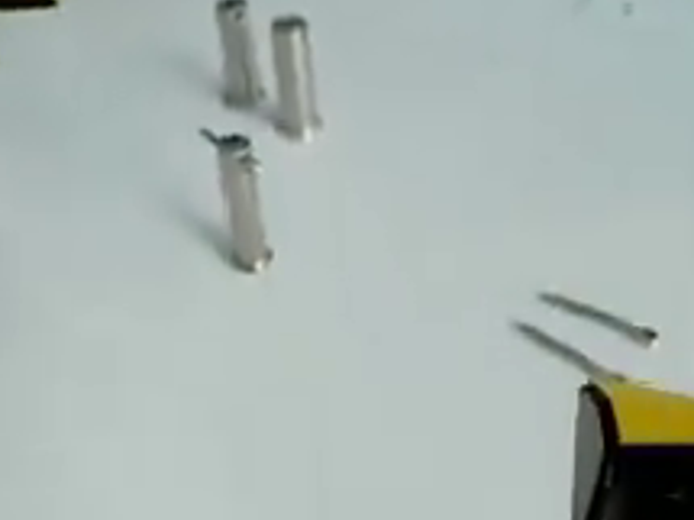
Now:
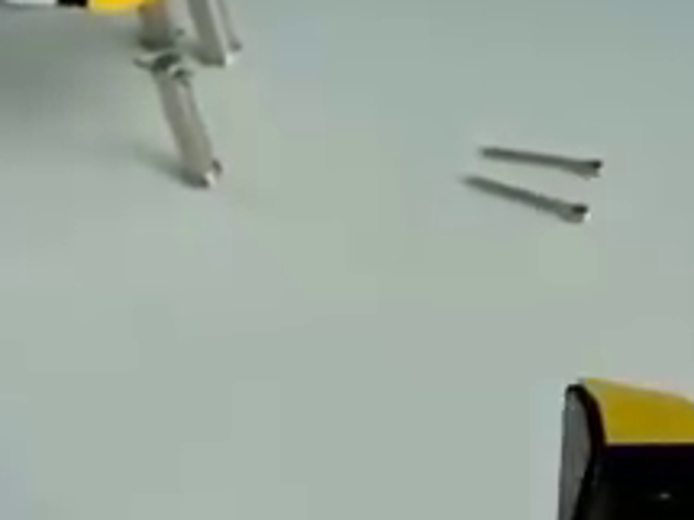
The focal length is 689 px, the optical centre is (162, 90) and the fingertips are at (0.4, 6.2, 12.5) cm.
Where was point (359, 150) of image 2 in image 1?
[416, 266]
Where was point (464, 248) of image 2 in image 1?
[504, 394]
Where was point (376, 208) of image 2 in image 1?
[418, 335]
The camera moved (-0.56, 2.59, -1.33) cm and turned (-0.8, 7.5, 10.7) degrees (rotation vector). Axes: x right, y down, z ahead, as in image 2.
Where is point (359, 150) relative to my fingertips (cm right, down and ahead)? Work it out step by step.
In image 1: (416, 266)
Lens distortion: too large to triangulate
Depth ≈ 29.5 cm
Right of the camera ≈ 8.7 cm
Down from the camera ≈ 2.6 cm
From the fingertips = (right, down, depth) - fingertips = (8.7, 2.6, 29.5) - (0.4, 6.2, 12.5) = (8.3, -3.6, 17.0) cm
If I closed now, would that point be between the fingertips? no
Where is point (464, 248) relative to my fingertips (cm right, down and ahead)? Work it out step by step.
In image 1: (504, 394)
Lens distortion: too large to triangulate
Depth ≈ 23.2 cm
Right of the camera ≈ 11.1 cm
Down from the camera ≈ 5.8 cm
From the fingertips = (right, down, depth) - fingertips = (11.1, 5.8, 23.2) - (0.4, 6.2, 12.5) = (10.7, -0.4, 10.7) cm
If I closed now, would that point be between the fingertips? no
